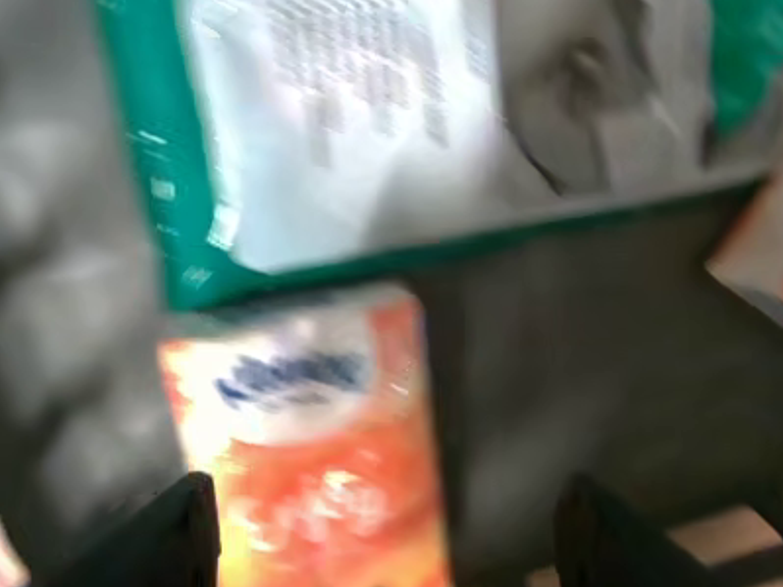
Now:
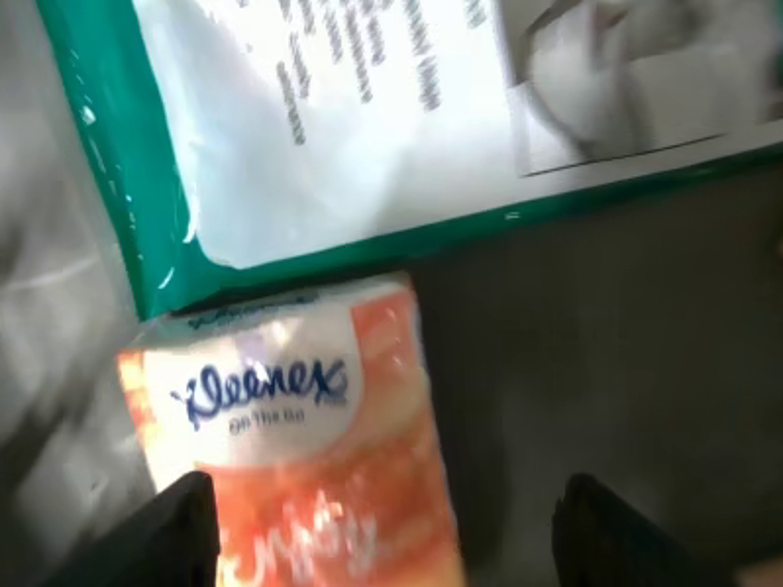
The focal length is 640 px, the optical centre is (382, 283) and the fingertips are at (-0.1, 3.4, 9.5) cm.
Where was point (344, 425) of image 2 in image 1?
[359, 409]
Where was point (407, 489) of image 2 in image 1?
[406, 464]
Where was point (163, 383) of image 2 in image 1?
[205, 370]
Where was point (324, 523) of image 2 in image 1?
[337, 492]
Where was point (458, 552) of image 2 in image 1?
[445, 519]
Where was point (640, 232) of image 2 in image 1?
[595, 254]
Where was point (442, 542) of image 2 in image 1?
[433, 510]
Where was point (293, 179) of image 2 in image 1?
[314, 196]
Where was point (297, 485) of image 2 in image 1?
[317, 460]
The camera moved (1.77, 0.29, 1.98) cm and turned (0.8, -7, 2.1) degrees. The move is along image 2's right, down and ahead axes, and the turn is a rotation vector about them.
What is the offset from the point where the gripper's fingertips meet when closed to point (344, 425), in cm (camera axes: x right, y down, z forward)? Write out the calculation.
In image 1: (359, 409)
Lens distortion: small
Corrected for the turn = (359, 409) rotated by (-0.8, 7, -2.1) degrees = (442, 418)
Shift in x = 442 - 344 = 98 px
Pixels from centre = 442 - 382 = 60 px
Depth = (focal length × move right - pixels from centre × move ahead) / shift = (640 × 1.77 - 60 × 1.98) / 98 = (1132.8 - 118.8) / 98 = 1014 / 98 = 10.3 cm
Right of the camera = (x - centre x) × depth / focal length = (344 - 382) × 10.3 / 640 = -0.6 cm
Down from the camera = (y - centre y) × depth / focal length = (425 - 283) × 10.3 / 640 = 2.3 cm
Offset = (right, down, depth) - fingertips = (-0.6, 2.3, 10.3) - (-0.1, 3.4, 9.5) = (-0.5, -1.1, 0.8) cm
Between the fingers? maybe
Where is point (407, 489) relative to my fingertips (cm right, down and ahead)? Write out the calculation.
In image 1: (406, 464)
Lens distortion: small
Corrected for the turn = (406, 464) rotated by (-0.8, 7, -2.1) degrees = (492, 474)
Shift in x = 492 - 407 = 85 px
Pixels from centre = 492 - 382 = 110 px
Depth = (focal length × move right - pixels from centre × move ahead) / shift = (640 × 1.77 - 110 × 1.98) / 85 = (1132.8 - 217.8) / 85 = 915 / 85 = 10.8 cm
Right of the camera = (x - centre x) × depth / focal length = (407 - 382) × 10.8 / 640 = 0.4 cm
Down from the camera = (y - centre y) × depth / focal length = (489 - 283) × 10.8 / 640 = 3.5 cm
Offset = (right, down, depth) - fingertips = (0.4, 3.5, 10.8) - (-0.1, 3.4, 9.5) = (0.5, 0.1, 1.3) cm
Between the fingers? maybe
